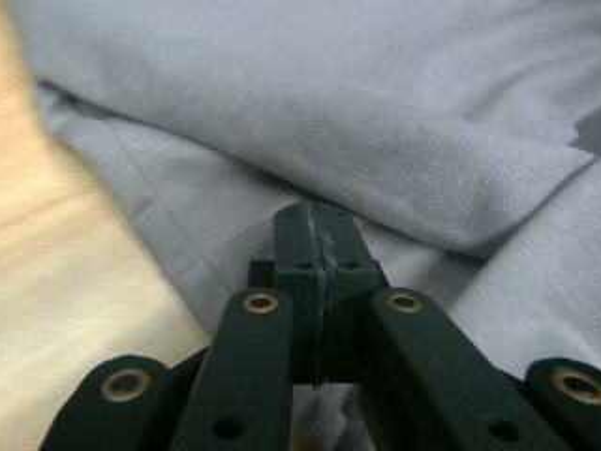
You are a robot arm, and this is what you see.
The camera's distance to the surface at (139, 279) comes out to 4.2 inches.
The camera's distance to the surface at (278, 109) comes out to 4.2 inches.
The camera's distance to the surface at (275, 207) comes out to 4.0 inches.
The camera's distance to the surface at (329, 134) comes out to 4.0 inches.
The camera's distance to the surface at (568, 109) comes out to 5.3 inches.
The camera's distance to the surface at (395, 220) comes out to 3.9 inches.
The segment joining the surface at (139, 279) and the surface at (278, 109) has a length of 2.3 inches.
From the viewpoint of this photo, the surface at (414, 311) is 2.8 inches away.
